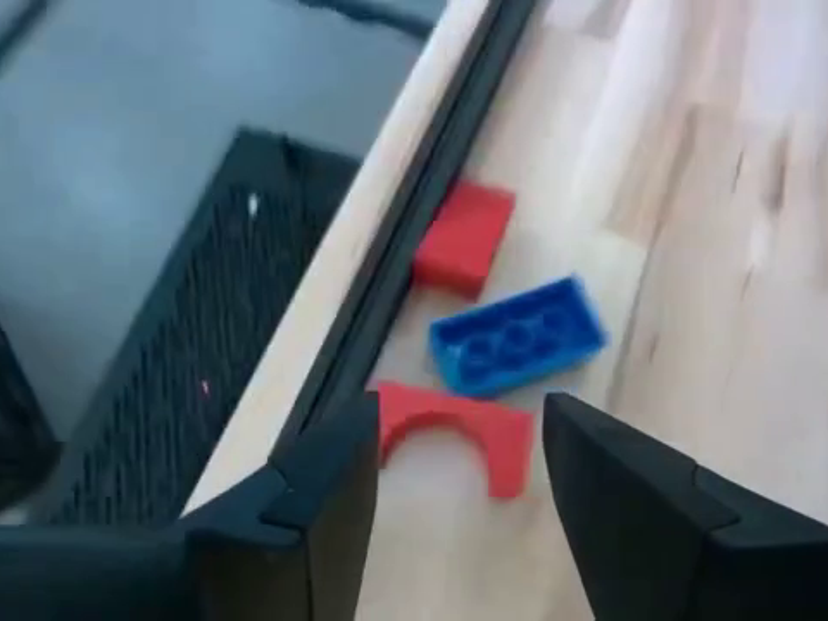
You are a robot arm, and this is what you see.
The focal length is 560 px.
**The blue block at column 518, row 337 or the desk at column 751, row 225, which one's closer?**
the blue block

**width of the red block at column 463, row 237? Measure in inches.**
about 1.2in

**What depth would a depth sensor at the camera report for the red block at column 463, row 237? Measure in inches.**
about 9.5in

